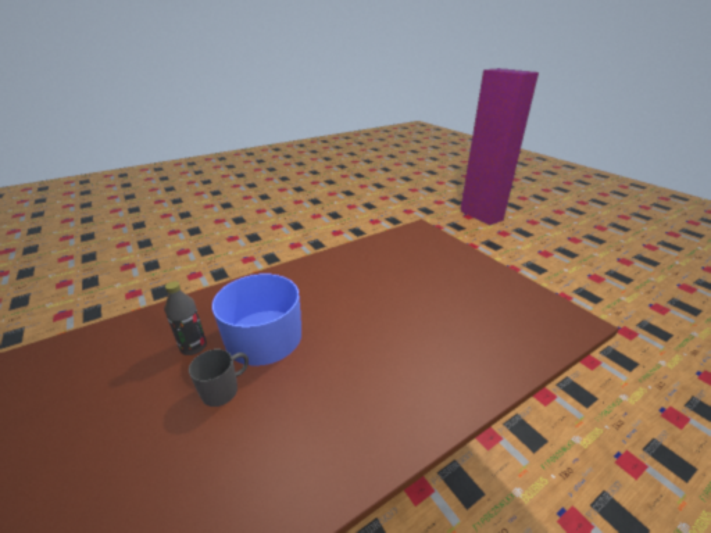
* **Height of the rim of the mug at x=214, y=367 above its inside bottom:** 8.8 cm
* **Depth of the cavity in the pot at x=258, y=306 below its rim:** 12.7 cm
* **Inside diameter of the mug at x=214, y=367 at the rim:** 8.7 cm
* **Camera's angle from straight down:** 57°
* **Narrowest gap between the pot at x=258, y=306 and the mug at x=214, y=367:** 1.9 cm
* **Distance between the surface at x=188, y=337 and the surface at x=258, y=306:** 21.1 cm
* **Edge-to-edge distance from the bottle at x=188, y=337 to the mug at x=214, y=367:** 10.6 cm
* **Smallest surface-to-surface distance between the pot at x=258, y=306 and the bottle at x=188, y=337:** 4.3 cm
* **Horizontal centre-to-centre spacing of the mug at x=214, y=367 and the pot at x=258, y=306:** 18.9 cm
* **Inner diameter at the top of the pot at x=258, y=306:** 20.4 cm
